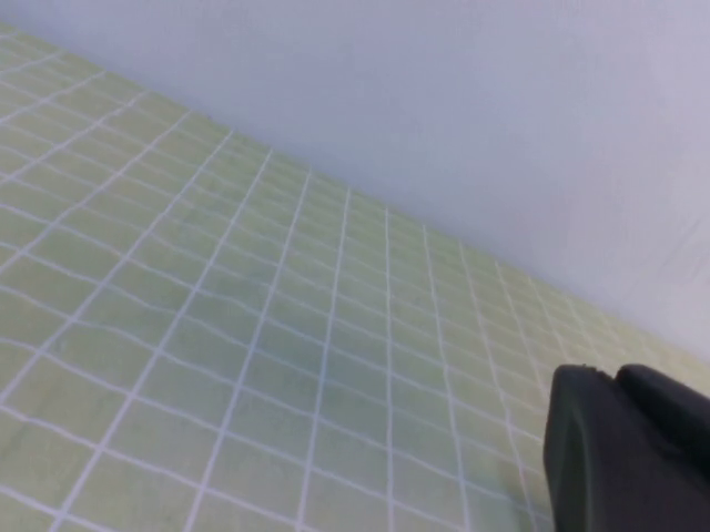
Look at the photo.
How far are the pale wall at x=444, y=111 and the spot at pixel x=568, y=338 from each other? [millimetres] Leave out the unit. 277
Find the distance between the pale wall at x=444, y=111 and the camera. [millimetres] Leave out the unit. 734
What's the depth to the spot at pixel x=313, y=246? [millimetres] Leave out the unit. 592
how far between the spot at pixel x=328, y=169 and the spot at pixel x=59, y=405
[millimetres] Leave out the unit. 512
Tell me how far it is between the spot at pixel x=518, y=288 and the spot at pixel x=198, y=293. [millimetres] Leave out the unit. 430
